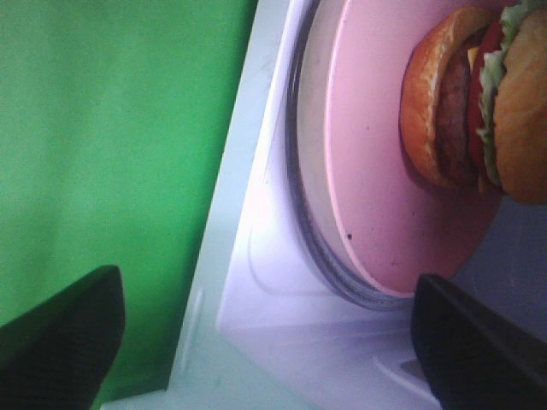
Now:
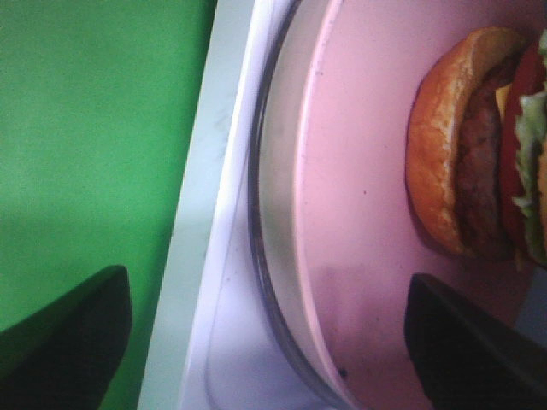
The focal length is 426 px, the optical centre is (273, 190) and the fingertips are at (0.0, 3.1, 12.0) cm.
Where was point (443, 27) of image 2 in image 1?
[434, 5]
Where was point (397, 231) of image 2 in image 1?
[391, 163]
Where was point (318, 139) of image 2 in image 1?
[340, 78]
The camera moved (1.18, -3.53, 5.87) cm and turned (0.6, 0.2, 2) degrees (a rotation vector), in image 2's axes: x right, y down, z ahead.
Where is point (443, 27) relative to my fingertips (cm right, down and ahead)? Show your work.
Match in image 1: (434, 5)
Lens distortion: small, but the shift is too small to rely on once the turn is undone
Depth by eye ≈ 20.4 cm
Right of the camera ≈ 8.0 cm
Down from the camera ≈ -7.7 cm
From the fingertips = (right, down, depth) - fingertips = (8.0, -7.7, 20.4) - (0.0, 3.1, 12.0) = (8.0, -10.8, 8.4) cm
Between the fingers? no
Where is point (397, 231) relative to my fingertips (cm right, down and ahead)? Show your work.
Match in image 1: (391, 163)
Lens distortion: small
Corrected for the turn = (391, 163) rotated by (-0.6, -0.2, -2) degrees = (388, 163)
Parallax in y = 163 - 231 = -68 px
Pixels from centre = 163 - 190 = -27 px
Depth = (focal length × move down - pixels from centre × move ahead) / parallax = (426 × (-3.53) - (-27) × 5.87) / (-68) = (-1503.78 - (-158.49)) / (-68) = -1345.29 / (-68) = 19.8 cm
Right of the camera = (x - centre x) × depth / focal length = (397 - 273) × 19.8 / 426 = 5.8 cm
Down from the camera = (y - centre y) × depth / focal length = (231 - 190) × 19.8 / 426 = 1.9 cm
From the fingertips = (right, down, depth) - fingertips = (5.8, 1.9, 19.8) - (0.0, 3.1, 12.0) = (5.8, -1.2, 7.8) cm
Between the fingers? no
